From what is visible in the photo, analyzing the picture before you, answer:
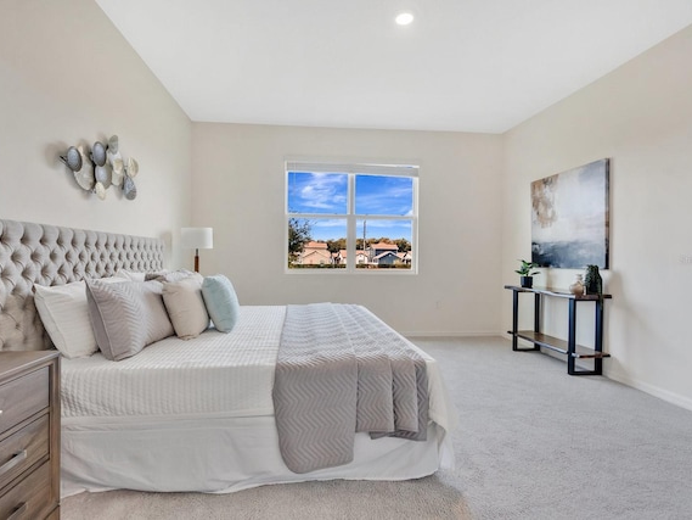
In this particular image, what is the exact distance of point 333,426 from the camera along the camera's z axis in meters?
1.67

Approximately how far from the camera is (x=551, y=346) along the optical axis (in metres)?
3.70

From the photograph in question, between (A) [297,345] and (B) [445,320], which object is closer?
(A) [297,345]

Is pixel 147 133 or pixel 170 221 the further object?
pixel 170 221

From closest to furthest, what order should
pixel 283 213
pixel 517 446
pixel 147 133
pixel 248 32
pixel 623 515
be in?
1. pixel 623 515
2. pixel 517 446
3. pixel 248 32
4. pixel 147 133
5. pixel 283 213

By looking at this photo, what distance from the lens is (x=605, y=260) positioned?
3.47 m

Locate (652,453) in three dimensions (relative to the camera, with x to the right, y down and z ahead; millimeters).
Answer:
(1708, 1080, 2130)

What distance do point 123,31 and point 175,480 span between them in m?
3.02

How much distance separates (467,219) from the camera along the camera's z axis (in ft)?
16.7

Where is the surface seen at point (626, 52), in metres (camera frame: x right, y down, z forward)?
(2.29, -1.69, 3.12)

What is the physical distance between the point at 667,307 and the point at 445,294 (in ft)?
7.90

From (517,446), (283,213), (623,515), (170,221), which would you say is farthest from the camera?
(283,213)

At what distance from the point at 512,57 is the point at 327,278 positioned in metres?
3.07

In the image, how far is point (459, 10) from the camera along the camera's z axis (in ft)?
8.30

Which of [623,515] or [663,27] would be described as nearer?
[623,515]

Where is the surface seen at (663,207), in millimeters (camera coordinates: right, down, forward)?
(2465, -406, 2971)

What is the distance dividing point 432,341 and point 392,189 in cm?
206

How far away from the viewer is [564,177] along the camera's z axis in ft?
13.0

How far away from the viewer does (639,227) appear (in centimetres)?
316

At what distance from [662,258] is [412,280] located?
2.60m

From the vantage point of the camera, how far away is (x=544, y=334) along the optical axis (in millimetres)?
4281

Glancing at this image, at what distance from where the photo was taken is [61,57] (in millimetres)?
2078

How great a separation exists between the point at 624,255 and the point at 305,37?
3.21 metres
